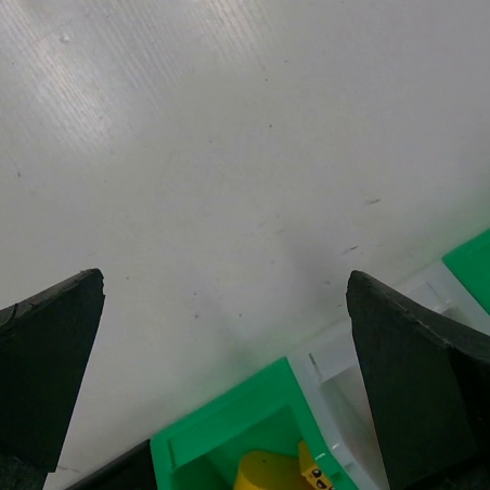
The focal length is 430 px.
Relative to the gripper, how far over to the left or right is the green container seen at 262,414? right 2.1 centimetres
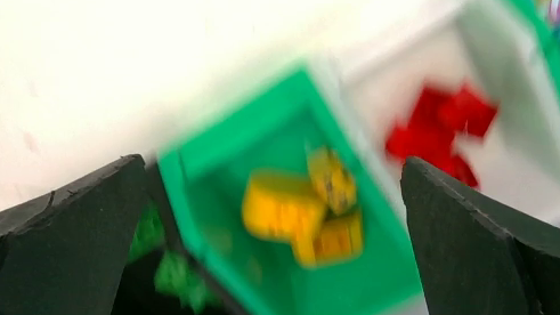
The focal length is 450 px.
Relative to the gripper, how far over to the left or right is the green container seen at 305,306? right 1.9 centimetres
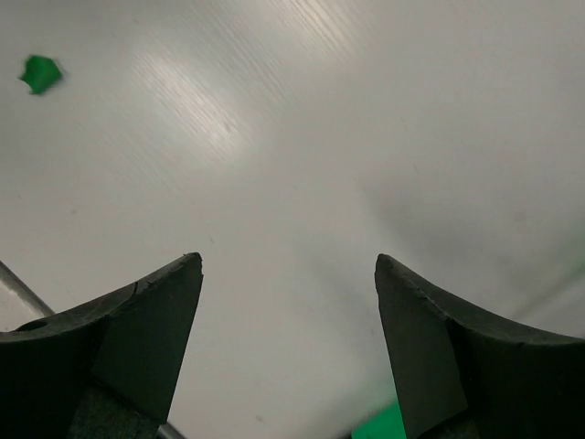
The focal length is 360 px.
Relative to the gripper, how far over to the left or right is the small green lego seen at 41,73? left 20.7 centimetres
